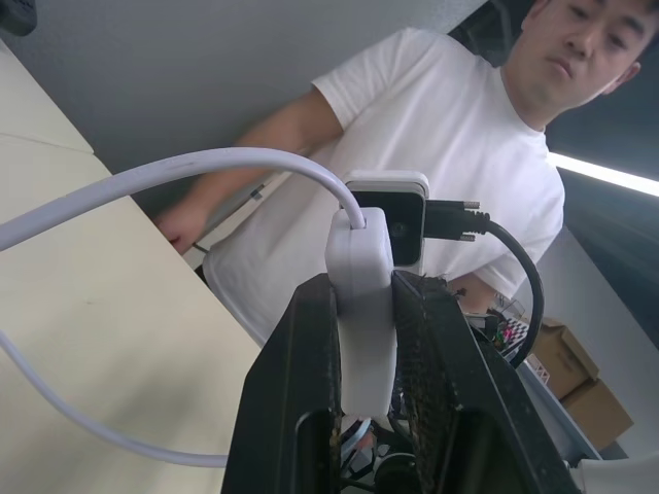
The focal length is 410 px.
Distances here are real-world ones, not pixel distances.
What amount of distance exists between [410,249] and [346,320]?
4.21 inches

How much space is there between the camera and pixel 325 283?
90 millimetres

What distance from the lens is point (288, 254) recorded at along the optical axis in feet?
2.133

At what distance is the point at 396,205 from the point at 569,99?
1.853 ft

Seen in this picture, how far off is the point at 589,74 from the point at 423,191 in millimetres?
536

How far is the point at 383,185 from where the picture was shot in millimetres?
190

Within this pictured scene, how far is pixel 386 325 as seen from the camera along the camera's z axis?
96 millimetres

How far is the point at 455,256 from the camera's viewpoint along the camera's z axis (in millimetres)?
691

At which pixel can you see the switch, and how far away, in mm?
[362, 300], 92 mm

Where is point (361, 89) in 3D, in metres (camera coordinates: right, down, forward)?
(0.054, -0.265, 0.671)

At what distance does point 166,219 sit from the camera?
615mm

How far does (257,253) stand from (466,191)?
35.6 centimetres

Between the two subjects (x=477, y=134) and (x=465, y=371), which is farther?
(x=477, y=134)

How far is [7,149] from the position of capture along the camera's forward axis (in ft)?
1.215

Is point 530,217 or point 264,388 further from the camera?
point 530,217

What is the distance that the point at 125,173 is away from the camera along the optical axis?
2.71 inches

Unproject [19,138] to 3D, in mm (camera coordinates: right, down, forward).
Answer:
(-309, -110, 399)

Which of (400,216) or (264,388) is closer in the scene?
(264,388)

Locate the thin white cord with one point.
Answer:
(154,175)
